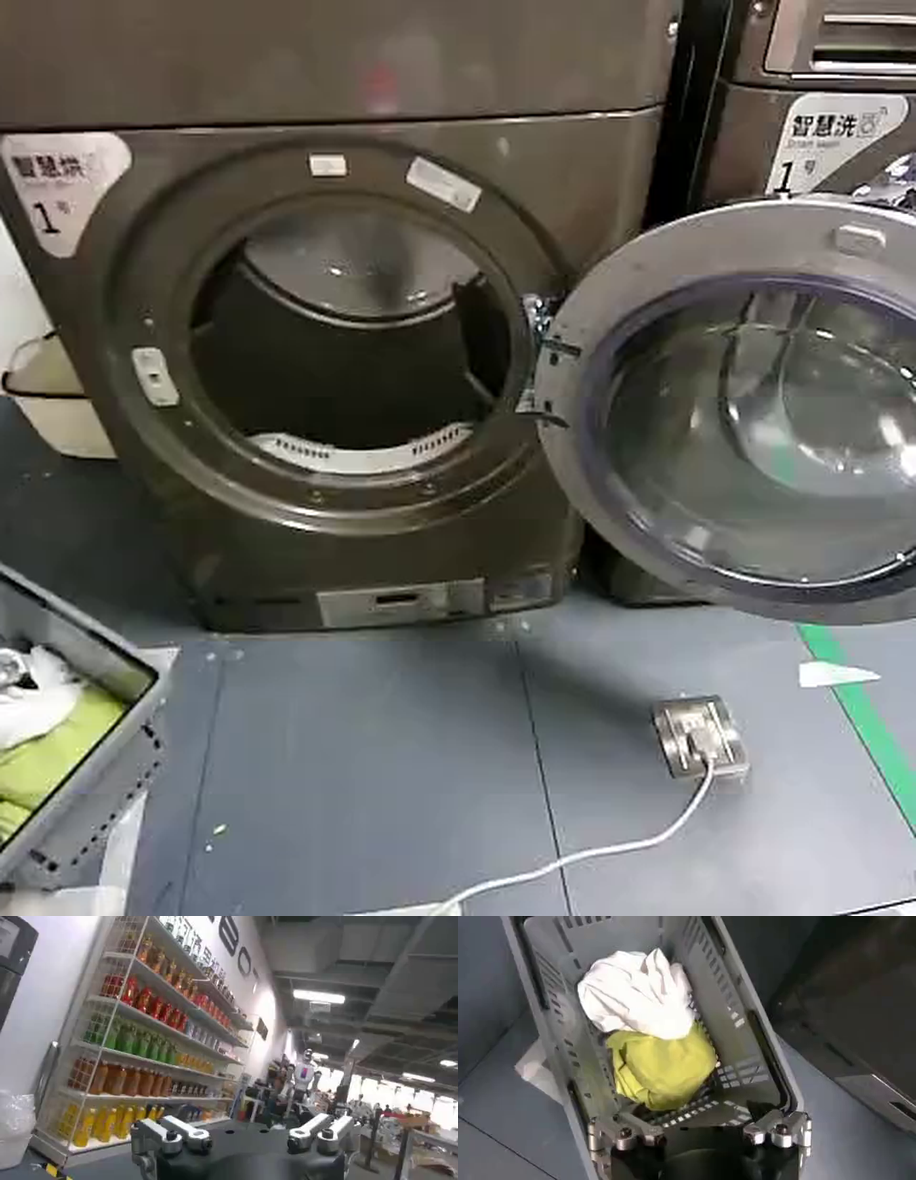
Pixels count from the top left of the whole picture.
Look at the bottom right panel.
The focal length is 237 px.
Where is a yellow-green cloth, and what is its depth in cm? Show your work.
Pixel: (663, 1063)
Edges: (614, 1074), (715, 1062)
Apparent span = sqrt((715 - 614)**2 + (1074 - 1062)**2) = 102 px
Physical span ~ 20.0 cm
Distance from the camera = focal length * physical span / apparent span = 237 * 20.0 / 102 = 46.5 cm
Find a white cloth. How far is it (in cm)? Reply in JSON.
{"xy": [641, 991], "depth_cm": 45.3}
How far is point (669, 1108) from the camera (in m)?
0.472
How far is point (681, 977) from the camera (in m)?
0.479
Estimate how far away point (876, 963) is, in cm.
31.2
